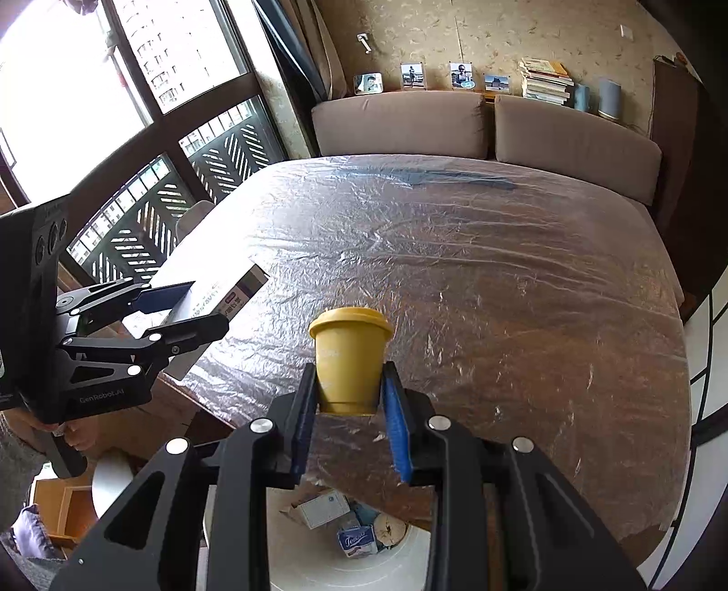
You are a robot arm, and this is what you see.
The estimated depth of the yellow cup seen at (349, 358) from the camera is 108 mm.
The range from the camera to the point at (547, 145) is 877 mm.
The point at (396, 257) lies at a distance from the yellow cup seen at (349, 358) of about 172 mm.
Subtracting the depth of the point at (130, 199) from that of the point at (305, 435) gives -809 mm.
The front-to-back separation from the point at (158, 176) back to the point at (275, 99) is 245 mm.
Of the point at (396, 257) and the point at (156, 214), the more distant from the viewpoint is the point at (156, 214).
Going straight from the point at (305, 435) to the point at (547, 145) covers 1429 mm.
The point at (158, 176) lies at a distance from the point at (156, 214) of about 186 mm.
